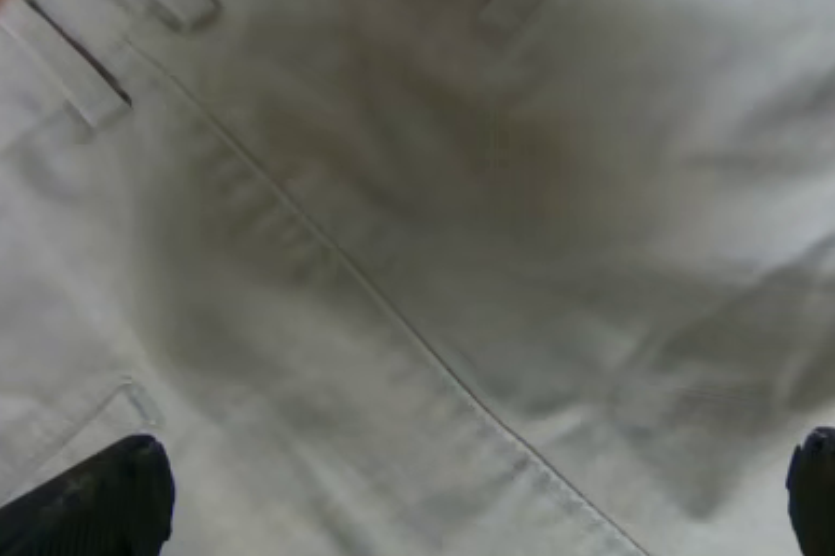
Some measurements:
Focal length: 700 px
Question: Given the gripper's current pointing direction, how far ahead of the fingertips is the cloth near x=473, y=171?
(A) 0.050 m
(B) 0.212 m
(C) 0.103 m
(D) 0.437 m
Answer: C

